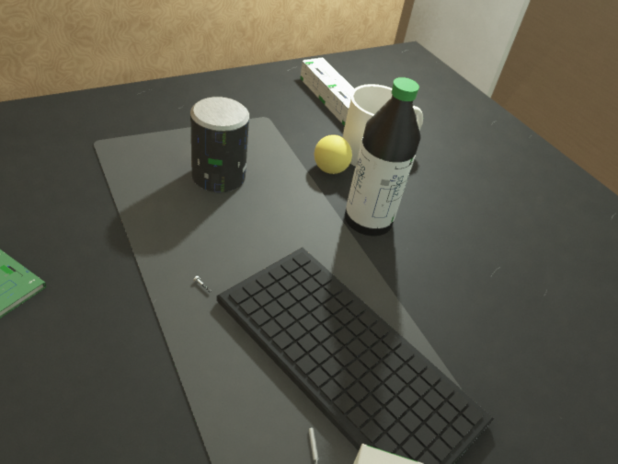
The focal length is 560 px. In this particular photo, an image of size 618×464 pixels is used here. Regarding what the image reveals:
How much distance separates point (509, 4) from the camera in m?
2.189

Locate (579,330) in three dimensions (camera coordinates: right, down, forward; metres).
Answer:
(0.344, 0.125, 0.685)

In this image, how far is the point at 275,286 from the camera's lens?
649 millimetres

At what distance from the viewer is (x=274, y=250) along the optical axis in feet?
2.337

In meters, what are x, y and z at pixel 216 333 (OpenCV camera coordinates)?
(-0.100, 0.111, 0.614)

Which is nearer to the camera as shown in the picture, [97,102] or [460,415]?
[460,415]

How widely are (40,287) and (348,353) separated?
0.343 m

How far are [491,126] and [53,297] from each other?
0.771 meters

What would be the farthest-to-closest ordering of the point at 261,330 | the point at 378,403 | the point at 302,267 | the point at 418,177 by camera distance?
the point at 418,177 > the point at 302,267 > the point at 261,330 > the point at 378,403

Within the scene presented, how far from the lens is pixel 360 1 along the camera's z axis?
3.847ft

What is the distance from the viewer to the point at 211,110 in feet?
2.367

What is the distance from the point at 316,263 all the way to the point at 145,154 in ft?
1.026

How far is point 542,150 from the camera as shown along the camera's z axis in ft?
3.194

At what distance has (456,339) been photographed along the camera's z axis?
2.134 ft

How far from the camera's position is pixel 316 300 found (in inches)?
25.42

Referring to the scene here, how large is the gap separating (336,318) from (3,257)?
376mm
